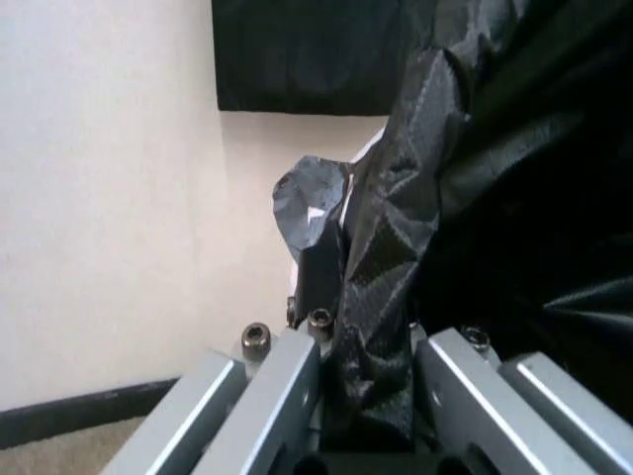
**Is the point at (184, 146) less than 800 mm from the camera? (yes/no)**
Yes.

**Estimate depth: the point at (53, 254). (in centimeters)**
42.2 cm.

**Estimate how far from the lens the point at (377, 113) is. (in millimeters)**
428 mm.

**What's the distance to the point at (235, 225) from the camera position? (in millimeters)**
477 mm.

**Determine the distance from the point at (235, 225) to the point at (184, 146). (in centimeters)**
11.0 cm.

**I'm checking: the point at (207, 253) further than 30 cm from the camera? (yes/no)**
Yes.

